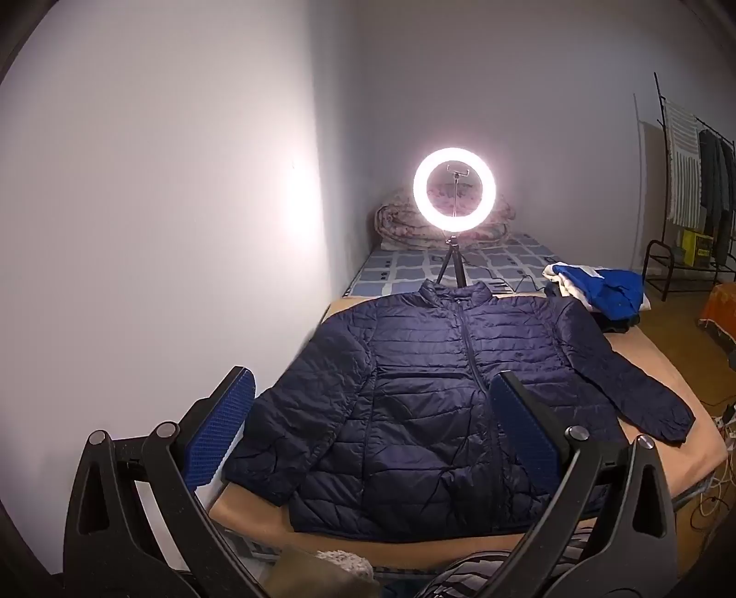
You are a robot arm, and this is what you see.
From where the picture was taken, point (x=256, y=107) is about 44.4 cm away.
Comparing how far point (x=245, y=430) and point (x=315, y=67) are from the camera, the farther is point (x=315, y=67).
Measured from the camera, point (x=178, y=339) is 30.8 cm away.
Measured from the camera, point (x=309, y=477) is 33.7 cm away.
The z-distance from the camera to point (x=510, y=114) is 140.7 cm.
